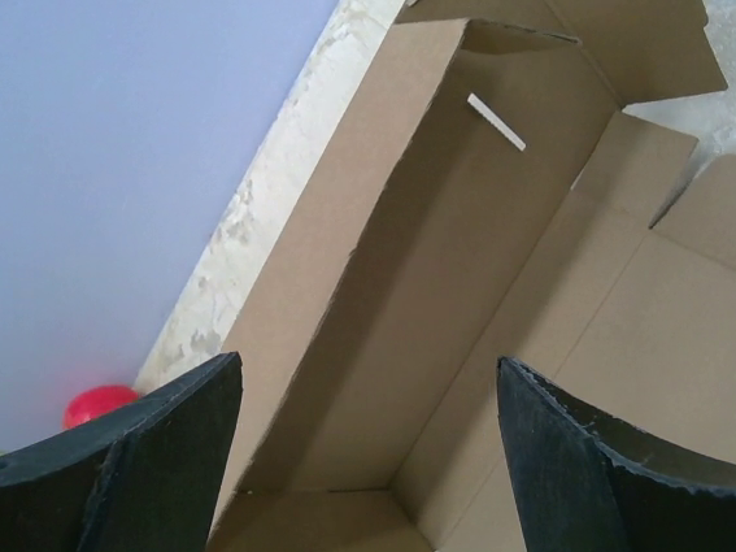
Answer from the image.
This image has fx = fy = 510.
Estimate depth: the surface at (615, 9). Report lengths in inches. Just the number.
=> 9.9
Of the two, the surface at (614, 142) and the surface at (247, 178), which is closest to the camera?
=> surface at (614, 142)
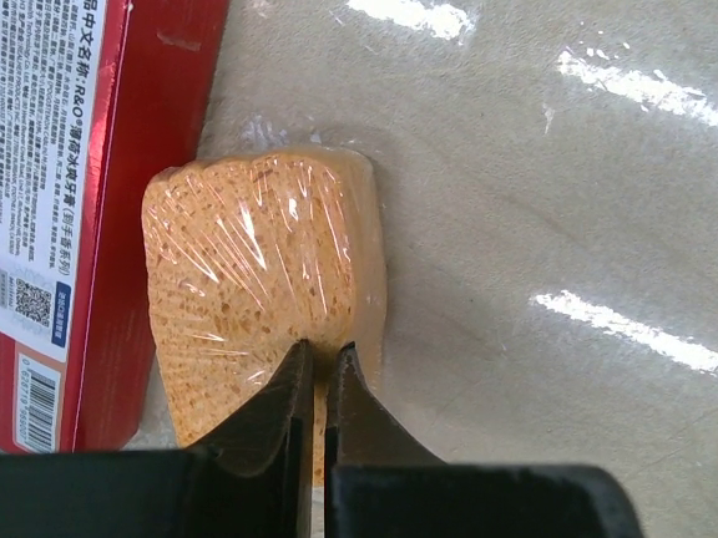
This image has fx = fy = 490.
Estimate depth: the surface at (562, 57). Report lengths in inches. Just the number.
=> 5.2
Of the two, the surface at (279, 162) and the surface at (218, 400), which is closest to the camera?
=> surface at (279, 162)
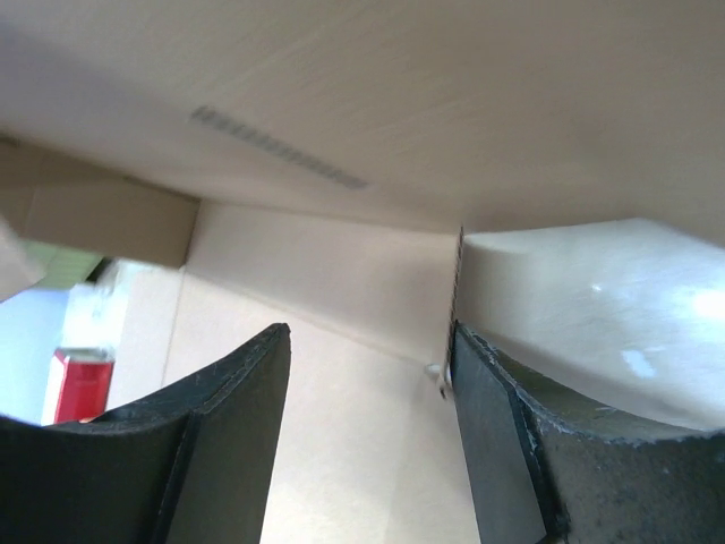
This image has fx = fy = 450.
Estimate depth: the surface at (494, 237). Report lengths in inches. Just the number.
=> 7.1
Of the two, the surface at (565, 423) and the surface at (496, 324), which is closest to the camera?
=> surface at (565, 423)
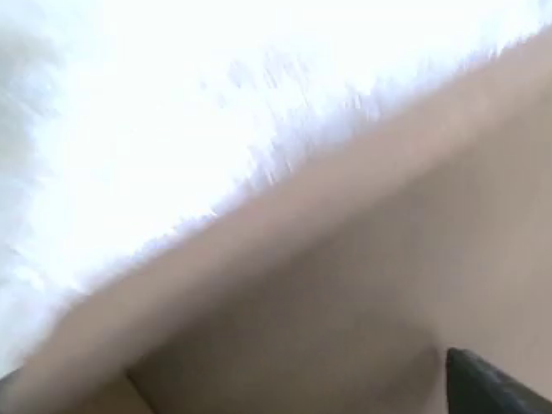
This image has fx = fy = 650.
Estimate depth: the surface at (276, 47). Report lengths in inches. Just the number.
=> 8.0
